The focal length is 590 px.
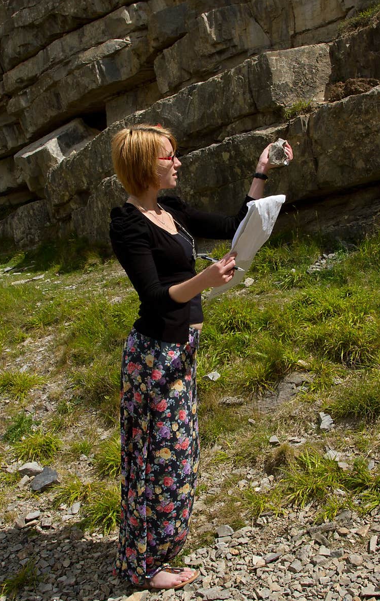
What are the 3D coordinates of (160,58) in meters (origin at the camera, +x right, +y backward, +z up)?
(-0.60, -12.06, 4.90)

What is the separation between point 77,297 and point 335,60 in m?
4.78

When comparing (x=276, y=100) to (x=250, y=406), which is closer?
(x=250, y=406)

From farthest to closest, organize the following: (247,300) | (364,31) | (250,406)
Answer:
(364,31) → (247,300) → (250,406)

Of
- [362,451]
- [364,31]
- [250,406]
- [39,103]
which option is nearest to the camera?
[362,451]

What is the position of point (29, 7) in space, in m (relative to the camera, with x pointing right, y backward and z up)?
(-4.02, -14.97, 7.35)

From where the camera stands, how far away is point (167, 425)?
3.10 m

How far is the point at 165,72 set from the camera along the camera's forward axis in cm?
1202

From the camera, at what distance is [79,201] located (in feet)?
37.4

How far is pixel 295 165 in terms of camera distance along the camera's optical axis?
7.44 metres

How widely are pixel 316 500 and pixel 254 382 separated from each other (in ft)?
4.70

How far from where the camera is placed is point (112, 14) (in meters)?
13.6

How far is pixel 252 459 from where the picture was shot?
4.27 metres

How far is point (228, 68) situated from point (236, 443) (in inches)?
344

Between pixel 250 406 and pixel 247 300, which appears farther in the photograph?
pixel 247 300

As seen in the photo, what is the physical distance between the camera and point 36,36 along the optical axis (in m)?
15.1

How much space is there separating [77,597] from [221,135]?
695 centimetres

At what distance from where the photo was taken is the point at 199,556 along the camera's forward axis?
351 cm

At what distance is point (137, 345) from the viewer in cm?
309

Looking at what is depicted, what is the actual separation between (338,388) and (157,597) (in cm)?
213

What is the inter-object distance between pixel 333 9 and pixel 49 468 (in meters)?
9.51

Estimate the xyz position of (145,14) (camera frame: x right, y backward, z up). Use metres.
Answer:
(-0.99, -13.43, 6.46)

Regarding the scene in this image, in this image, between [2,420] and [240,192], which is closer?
[2,420]
